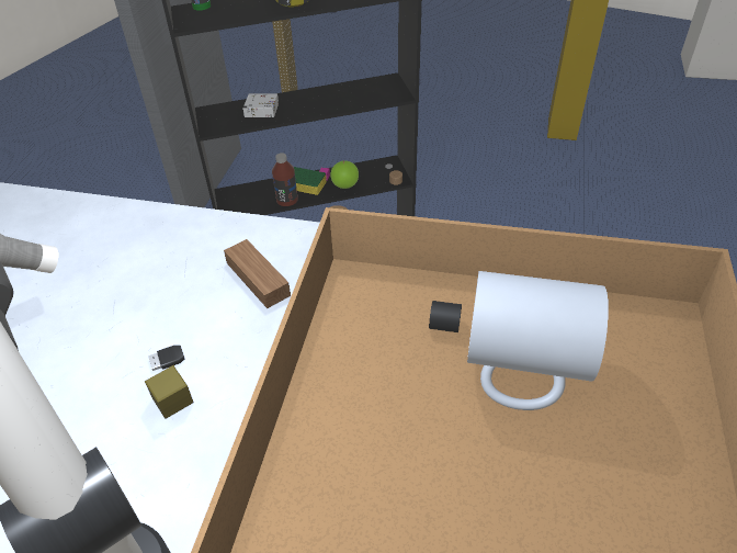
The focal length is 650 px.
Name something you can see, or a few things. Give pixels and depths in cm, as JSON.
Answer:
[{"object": "block", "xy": [257, 273], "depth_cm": 71.9}, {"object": "plug", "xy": [167, 358], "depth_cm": 65.6}, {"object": "cube", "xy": [169, 392], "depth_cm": 59.7}, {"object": "mug", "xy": [537, 331], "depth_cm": 56.0}]

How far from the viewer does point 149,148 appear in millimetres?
2616

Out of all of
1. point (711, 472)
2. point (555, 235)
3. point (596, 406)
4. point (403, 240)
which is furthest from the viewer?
point (403, 240)

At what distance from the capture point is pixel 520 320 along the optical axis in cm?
56.3

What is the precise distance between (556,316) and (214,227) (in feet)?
1.45

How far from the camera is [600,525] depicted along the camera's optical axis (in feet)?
1.75

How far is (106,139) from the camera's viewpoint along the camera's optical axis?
8.773ft

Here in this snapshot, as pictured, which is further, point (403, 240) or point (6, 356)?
point (403, 240)

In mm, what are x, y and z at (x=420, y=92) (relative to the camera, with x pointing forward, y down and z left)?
(2855, -799, -225)

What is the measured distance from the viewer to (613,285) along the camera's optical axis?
704mm

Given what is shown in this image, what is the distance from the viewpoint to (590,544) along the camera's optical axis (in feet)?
1.71

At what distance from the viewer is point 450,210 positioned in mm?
2281

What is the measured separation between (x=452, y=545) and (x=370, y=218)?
338mm

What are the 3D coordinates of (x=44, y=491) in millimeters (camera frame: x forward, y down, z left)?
(376, 127, 192)

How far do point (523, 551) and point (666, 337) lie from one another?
276mm

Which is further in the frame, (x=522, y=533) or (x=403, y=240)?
(x=403, y=240)

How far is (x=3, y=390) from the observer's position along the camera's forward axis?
35.0cm

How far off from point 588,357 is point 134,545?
1.269 ft
